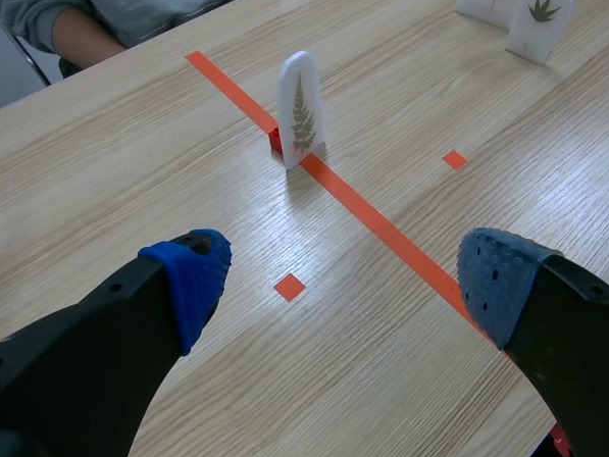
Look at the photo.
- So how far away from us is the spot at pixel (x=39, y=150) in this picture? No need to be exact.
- That's 17 inches.
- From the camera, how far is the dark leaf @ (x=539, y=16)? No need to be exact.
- It's about 18 inches away.
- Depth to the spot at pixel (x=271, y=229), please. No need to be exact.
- It's about 15 inches away.
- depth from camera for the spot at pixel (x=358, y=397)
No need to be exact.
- Its depth is about 12 inches.
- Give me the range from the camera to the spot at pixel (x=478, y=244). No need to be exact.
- Around 4 inches.
